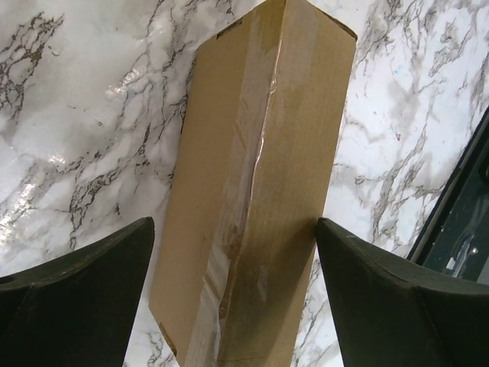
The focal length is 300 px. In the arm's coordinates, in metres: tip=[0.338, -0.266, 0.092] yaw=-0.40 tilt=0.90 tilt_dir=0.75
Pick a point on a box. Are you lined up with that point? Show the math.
Box: at (270, 76)
Where the gripper would land if it went straight down: (233, 224)
Gap right in the image: about 0.004 m
Gap up in the image: about 0.065 m
Image right, in the arm's axes = (cos(yaw), sin(yaw)) = (cos(-0.40), sin(-0.40)) = (0.921, -0.389)
Image up, in the arm's axes = (-sin(yaw), cos(yaw)) = (0.389, 0.921)
Move = gap right * image right + gap up * image up = 0.004 * (0.921, -0.389) + 0.065 * (0.389, 0.921) = (0.029, 0.058) m
New position = tip + move = (0.338, -0.266) + (0.029, 0.058) = (0.367, -0.208) m
Distance to move = sqrt(0.029^2 + 0.058^2) = 0.065 m
Lined up (within 0.02 m)? 0.065 >= 0.02, so no
